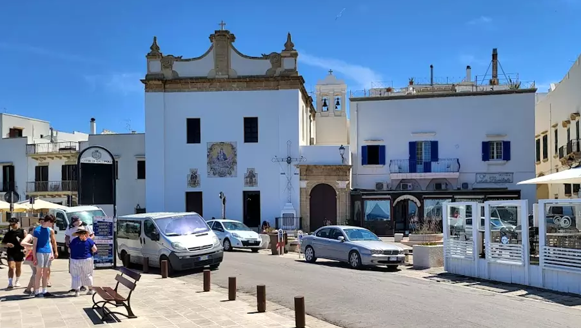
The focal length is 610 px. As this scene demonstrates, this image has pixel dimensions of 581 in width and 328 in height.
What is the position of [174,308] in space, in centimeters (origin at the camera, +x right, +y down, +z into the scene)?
(-233, 289, 1220)

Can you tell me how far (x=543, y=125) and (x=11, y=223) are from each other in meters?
36.5

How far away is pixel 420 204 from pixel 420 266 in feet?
59.9

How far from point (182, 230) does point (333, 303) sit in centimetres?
763

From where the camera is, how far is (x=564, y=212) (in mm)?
13461

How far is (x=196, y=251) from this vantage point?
1830 cm

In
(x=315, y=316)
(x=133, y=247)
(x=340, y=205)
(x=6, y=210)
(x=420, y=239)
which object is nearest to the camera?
(x=315, y=316)

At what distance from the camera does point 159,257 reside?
60.5 ft

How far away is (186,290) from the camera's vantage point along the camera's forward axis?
15.0 meters

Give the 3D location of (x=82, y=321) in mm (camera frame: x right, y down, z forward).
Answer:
(-3644, 2747, 10638)

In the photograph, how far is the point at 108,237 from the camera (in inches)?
754

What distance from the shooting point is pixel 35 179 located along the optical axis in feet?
155

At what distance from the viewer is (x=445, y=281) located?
54.1ft

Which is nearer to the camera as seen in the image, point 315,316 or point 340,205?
point 315,316

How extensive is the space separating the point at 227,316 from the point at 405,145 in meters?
29.6

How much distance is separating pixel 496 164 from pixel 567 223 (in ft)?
84.1

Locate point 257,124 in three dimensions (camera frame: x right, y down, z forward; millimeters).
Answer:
(-2151, -2594, 39813)

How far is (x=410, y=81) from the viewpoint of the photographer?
49245 mm

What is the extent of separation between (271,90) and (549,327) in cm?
3123

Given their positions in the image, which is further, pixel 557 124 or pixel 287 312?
pixel 557 124

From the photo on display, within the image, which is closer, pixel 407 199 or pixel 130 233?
pixel 130 233

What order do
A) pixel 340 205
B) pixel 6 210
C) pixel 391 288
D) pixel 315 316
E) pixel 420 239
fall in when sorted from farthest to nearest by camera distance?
pixel 340 205, pixel 6 210, pixel 420 239, pixel 391 288, pixel 315 316

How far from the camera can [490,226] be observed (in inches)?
627
